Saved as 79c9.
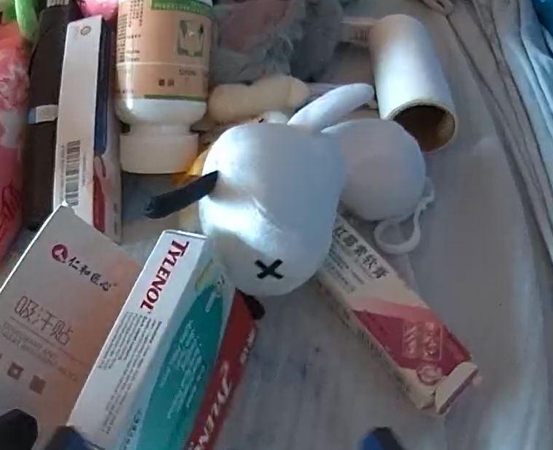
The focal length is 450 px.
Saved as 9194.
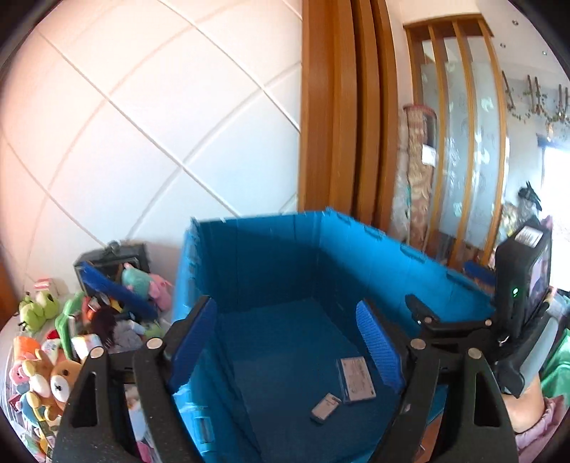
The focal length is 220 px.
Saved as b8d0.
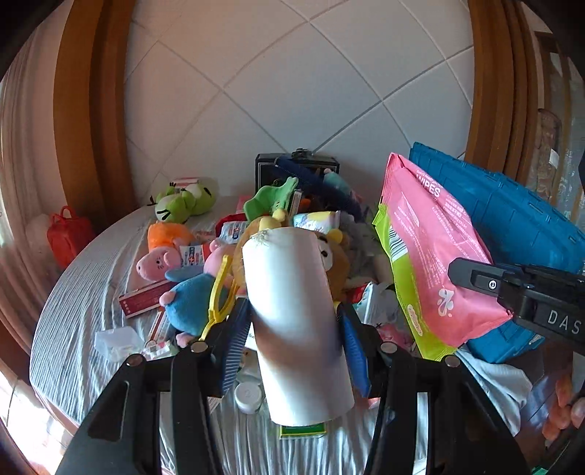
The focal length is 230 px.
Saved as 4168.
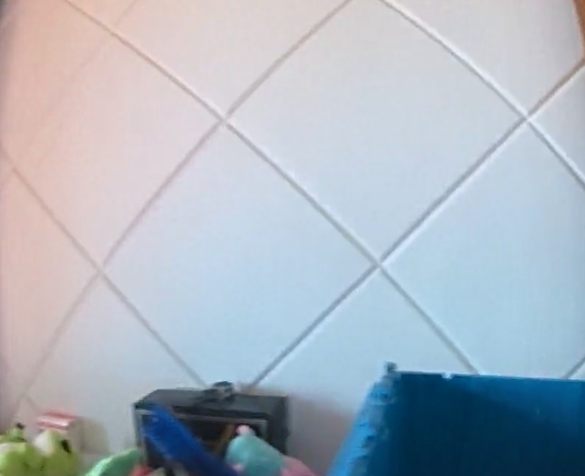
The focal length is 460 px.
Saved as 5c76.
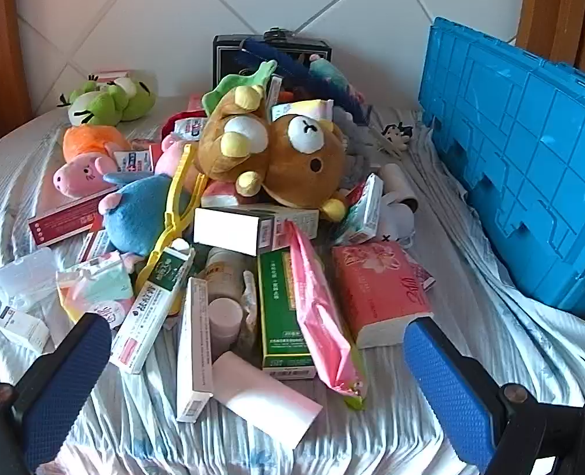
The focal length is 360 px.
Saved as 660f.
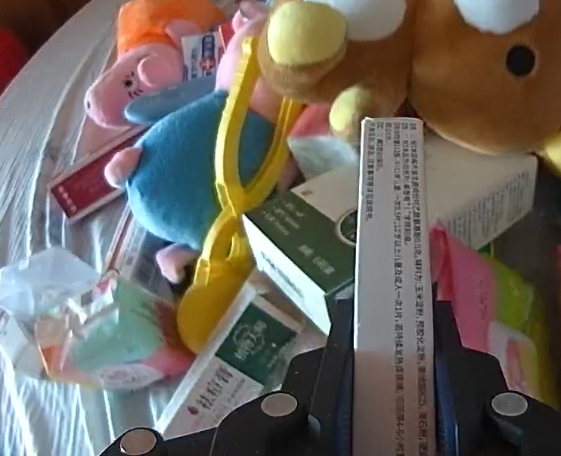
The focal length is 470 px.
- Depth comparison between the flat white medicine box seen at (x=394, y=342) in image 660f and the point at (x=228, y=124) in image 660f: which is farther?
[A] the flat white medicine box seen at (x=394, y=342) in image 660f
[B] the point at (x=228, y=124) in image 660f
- B
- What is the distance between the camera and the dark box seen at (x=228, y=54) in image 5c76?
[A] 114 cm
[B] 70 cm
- B
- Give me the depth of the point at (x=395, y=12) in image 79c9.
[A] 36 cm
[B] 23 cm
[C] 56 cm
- A
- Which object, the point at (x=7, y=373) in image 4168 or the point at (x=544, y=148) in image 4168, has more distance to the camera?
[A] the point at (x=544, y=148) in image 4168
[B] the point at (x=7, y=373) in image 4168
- B
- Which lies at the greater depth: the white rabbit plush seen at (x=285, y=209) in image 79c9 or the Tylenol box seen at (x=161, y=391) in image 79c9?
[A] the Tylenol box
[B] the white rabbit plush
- B
